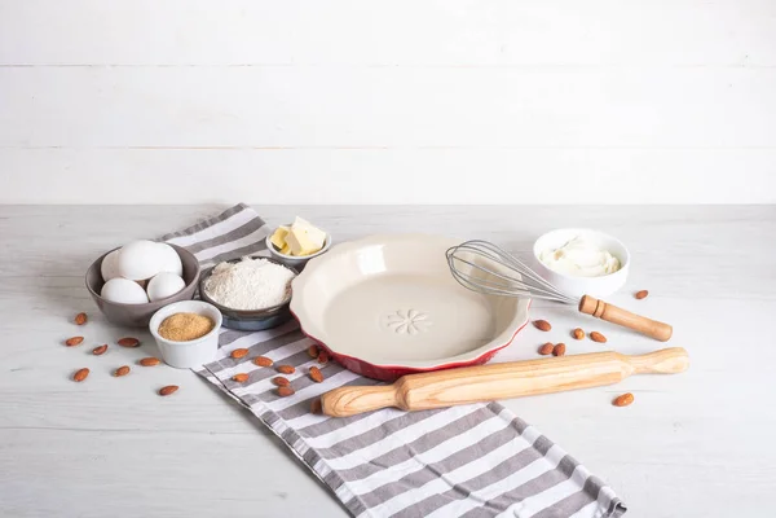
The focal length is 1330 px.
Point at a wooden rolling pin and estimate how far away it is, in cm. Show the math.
Pixel: (502, 381)
Edge pixels: (321, 402), (688, 358)
Apparent size = √((688 − 321)² + (402 − 358)²) = 370 px
Real size ≈ 40.2 cm
Depth = focal length × real size / apparent size = 1330 × 40.2 / 370 = 144.5 cm
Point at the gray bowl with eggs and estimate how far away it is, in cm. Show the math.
Pixel: (141, 308)
Edge pixels: (96, 303), (198, 279)
Apparent size = √((198 − 96)² + (303 − 279)²) = 105 px
Real size ≈ 12.2 cm
Depth = focal length × real size / apparent size = 1330 × 12.2 / 105 = 154.5 cm
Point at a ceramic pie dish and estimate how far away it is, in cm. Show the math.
Pixel: (400, 307)
Edge pixels: (294, 289), (521, 328)
Apparent size = √((521 − 294)² + (328 − 289)²) = 230 px
Real size ≈ 27.7 cm
Depth = focal length × real size / apparent size = 1330 × 27.7 / 230 = 160.2 cm
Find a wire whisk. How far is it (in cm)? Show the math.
Pixel: (529, 284)
Edge pixels: (446, 253), (671, 333)
Apparent size = √((671 − 446)² + (333 − 253)²) = 239 px
Real size ≈ 29.1 cm
Depth = focal length × real size / apparent size = 1330 × 29.1 / 239 = 161.9 cm
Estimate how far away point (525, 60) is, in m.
1.764
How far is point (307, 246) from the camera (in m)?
1.654
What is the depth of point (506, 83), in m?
1.780
